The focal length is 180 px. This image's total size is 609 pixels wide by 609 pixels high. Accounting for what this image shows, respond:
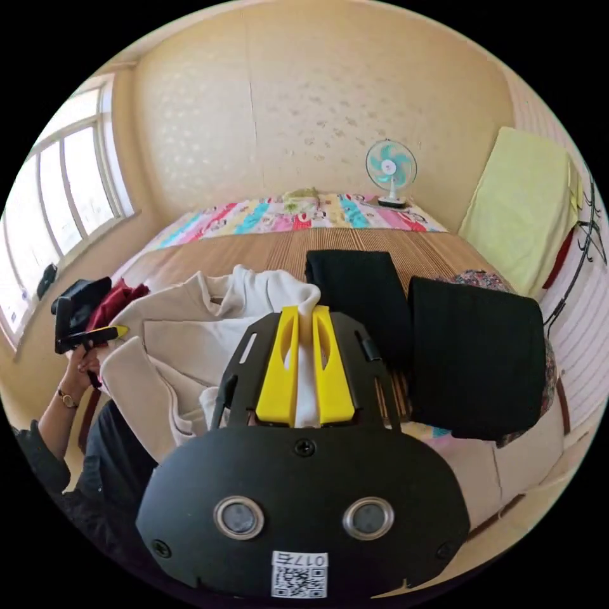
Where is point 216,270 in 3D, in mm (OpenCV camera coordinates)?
(-372, -163, 666)

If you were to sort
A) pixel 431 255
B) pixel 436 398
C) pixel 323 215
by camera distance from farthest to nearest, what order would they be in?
pixel 323 215 > pixel 431 255 > pixel 436 398

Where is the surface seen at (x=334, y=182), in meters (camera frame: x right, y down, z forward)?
(0.233, -1.071, 1.262)

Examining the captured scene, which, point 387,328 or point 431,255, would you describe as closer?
point 387,328

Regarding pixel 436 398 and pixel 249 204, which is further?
pixel 249 204

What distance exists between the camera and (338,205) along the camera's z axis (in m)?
1.13

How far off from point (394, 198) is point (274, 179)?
100.0 cm

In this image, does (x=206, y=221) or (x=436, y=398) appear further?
(x=206, y=221)

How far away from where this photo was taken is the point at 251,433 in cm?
4.8

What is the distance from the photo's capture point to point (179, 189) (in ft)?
4.15

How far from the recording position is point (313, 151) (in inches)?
42.56

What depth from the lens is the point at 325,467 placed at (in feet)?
0.13

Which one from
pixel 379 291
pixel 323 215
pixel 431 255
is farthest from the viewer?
pixel 323 215

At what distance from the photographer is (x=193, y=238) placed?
96.2 centimetres

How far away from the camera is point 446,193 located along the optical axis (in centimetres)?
107.0

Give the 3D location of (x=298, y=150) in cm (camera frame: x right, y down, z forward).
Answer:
(-6.6, -126.9, 108.3)

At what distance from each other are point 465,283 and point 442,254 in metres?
0.32

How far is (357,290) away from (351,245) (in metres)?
0.40

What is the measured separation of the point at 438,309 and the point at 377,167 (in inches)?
47.35

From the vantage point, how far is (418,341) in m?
0.30

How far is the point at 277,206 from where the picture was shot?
120.3 cm

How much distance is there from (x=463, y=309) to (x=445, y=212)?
1589 millimetres

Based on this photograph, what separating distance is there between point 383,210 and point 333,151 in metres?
0.65
